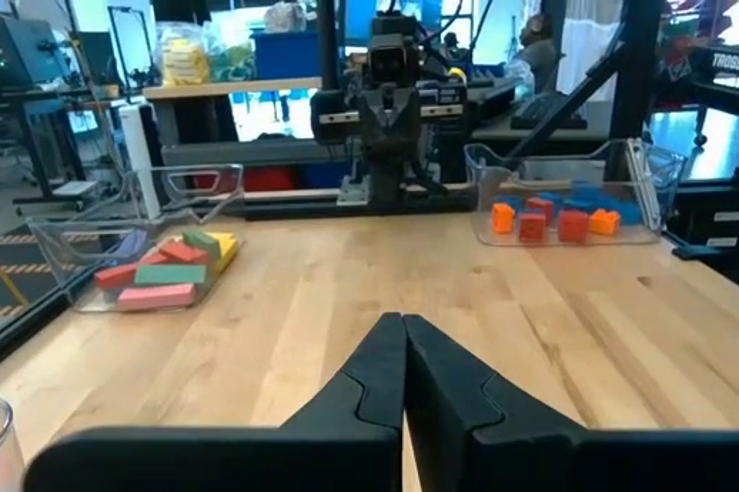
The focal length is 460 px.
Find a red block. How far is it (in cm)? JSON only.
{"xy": [177, 251], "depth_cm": 53.7}
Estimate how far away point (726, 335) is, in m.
0.395
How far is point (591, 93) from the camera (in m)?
0.670
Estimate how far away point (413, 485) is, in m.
0.280
